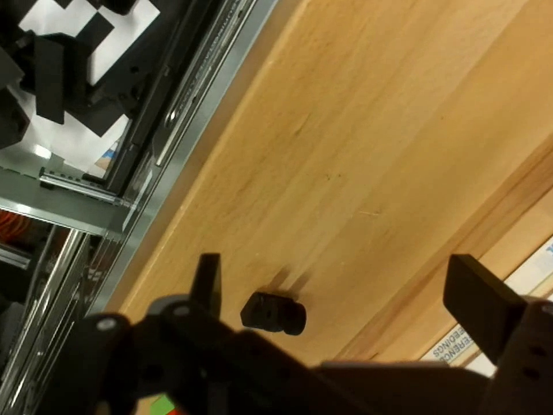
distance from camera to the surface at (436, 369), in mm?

97

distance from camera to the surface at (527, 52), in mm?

273

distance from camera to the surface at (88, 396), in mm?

82

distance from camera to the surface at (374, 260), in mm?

348

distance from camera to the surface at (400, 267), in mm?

362

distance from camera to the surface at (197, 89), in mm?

325

